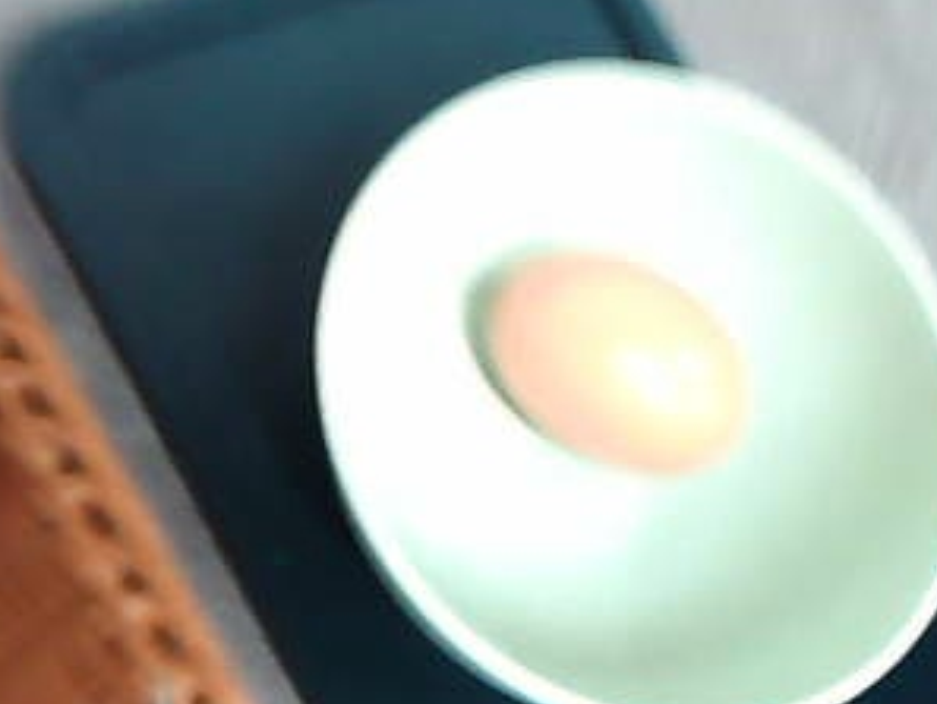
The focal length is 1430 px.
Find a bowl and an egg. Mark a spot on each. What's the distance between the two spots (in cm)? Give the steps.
Bowl: at (724, 601), depth ≈ 31.0 cm
Egg: at (597, 348), depth ≈ 30.7 cm
Offset in the image plane ≈ 6.1 cm
Depth offset = 31.0 - 30.7 = 0.3 cm
Distance = √(offset in the image plane² + depth offset²) = √(6.1² + 0.3²) = 6.1 cm
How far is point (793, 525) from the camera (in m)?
0.32
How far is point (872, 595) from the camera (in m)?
0.29
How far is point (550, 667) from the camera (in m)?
0.27
